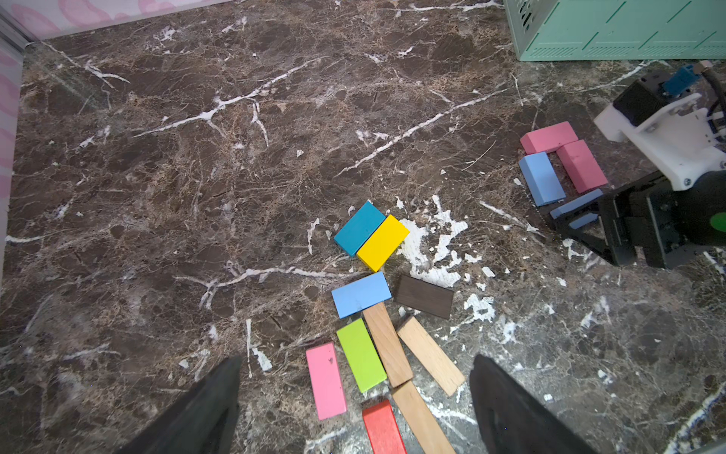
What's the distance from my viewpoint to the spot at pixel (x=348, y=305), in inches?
Looks like 10.7 in.

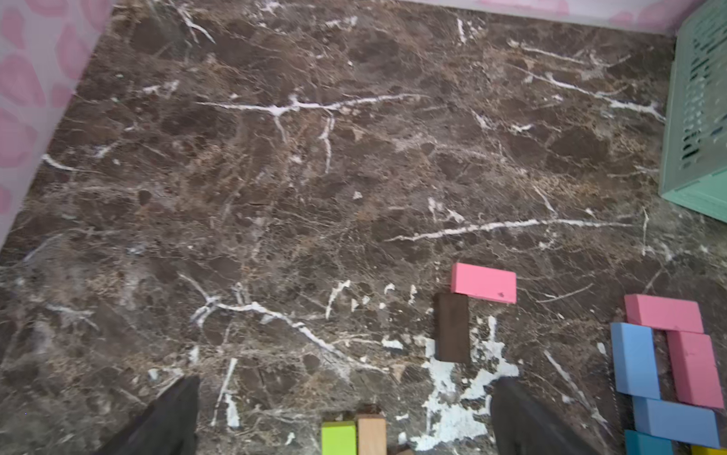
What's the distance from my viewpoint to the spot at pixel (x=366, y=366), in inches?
Looks like 11.9 in.

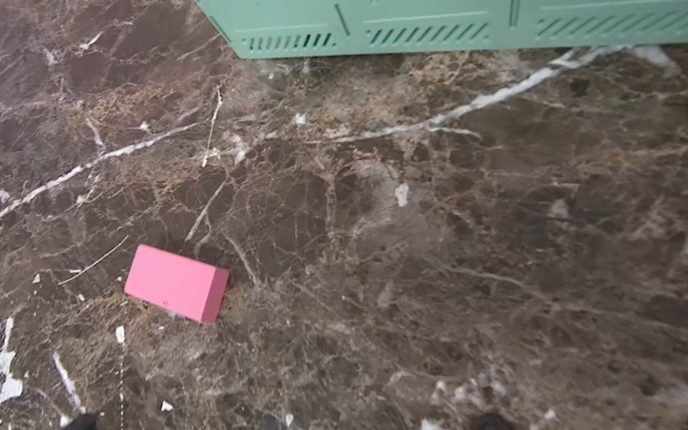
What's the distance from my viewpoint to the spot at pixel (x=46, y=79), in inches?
Looks like 13.2 in.

